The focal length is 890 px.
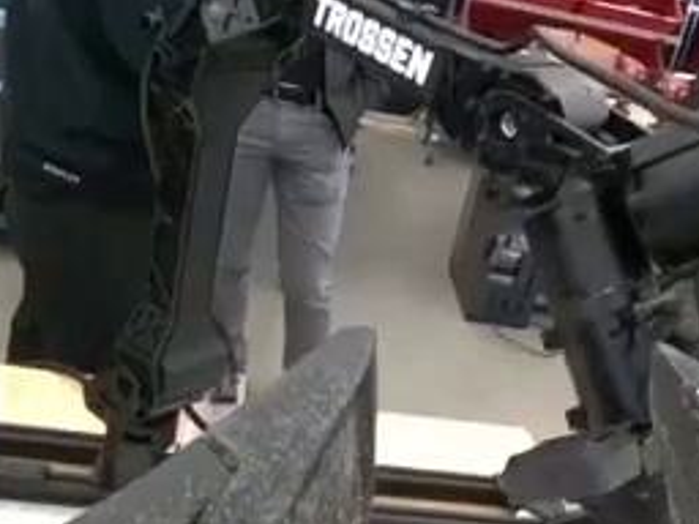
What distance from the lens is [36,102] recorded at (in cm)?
106.0

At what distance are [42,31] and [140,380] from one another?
528mm

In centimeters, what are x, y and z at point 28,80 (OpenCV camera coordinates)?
(-37.6, -21.6, 105.7)

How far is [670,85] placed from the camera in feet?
10.509

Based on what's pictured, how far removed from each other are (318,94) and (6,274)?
1298 mm

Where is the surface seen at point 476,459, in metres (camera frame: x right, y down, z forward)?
(0.124, 0.190, 0.858)

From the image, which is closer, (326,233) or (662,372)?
(662,372)

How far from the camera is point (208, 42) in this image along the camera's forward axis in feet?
1.802

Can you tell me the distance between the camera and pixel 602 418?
0.419 meters

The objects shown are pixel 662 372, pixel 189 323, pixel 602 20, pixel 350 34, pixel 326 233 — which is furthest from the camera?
pixel 602 20

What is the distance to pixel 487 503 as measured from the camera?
0.801 m

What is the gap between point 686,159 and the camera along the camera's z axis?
396 millimetres

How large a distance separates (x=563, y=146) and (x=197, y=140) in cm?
26.9

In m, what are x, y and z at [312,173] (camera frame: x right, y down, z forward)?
(-0.075, -0.194, 1.909)

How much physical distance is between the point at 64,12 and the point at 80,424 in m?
0.477

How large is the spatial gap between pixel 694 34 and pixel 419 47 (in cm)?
415.8

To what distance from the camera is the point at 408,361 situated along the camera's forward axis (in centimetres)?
266.3

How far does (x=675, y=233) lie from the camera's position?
1.304ft

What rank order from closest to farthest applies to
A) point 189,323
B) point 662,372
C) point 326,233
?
point 662,372 < point 189,323 < point 326,233

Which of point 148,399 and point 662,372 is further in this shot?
point 148,399

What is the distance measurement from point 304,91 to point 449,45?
4.544 ft

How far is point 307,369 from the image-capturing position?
3.70 inches

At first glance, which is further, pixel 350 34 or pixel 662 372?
pixel 350 34
